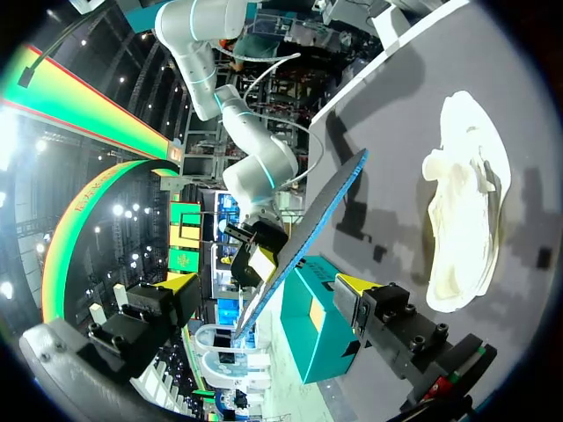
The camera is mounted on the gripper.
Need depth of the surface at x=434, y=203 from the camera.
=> About 14.5 cm
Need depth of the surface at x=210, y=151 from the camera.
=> About 212.6 cm
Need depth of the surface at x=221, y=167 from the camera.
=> About 217.7 cm
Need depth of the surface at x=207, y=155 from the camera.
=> About 210.9 cm
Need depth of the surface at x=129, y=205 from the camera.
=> About 413.9 cm
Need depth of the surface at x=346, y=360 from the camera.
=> About 36.1 cm
